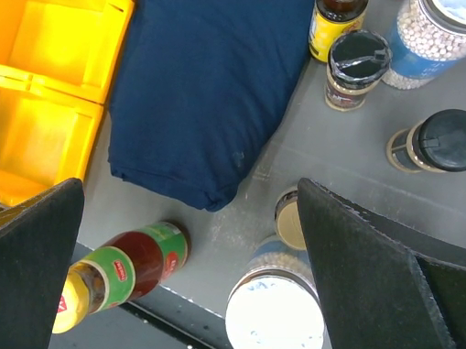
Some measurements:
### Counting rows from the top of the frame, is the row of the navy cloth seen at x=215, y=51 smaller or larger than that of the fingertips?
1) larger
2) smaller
2

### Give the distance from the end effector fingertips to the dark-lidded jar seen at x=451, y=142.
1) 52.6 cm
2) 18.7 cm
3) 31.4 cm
2

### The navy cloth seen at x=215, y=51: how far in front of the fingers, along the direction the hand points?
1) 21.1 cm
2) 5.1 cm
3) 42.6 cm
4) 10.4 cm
1

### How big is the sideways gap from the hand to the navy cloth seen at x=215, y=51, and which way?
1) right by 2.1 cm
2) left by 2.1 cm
1

